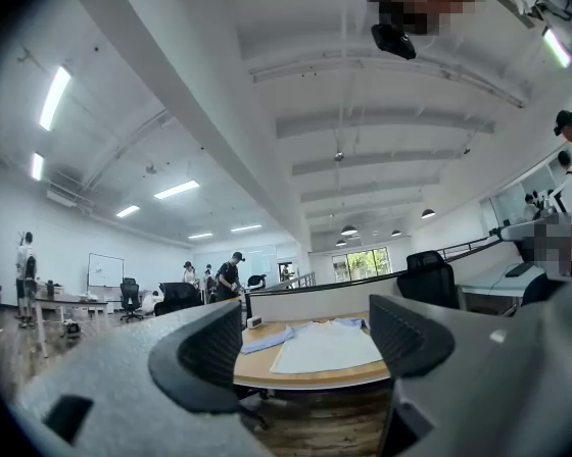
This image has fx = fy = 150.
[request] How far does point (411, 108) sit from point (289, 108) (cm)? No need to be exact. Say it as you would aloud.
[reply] two hundred thirty-six centimetres
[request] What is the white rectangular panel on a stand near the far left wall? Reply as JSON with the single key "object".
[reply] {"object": "whiteboard"}
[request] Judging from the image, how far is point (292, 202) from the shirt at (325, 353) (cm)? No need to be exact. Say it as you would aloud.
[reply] three hundred seventy-six centimetres
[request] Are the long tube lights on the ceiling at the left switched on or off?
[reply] Switched on
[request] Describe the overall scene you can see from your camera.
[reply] A wide fisheye view shows a bright, white-walled workspace with beams across the ceiling and several people standing around. Between the dark gripper jaws is a wooden-topped table with white and light blue fabric spread on it. Office chairs, desks and a whiteboard are visible farther back.
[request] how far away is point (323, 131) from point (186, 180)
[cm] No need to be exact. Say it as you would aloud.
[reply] three hundred fifty-four centimetres
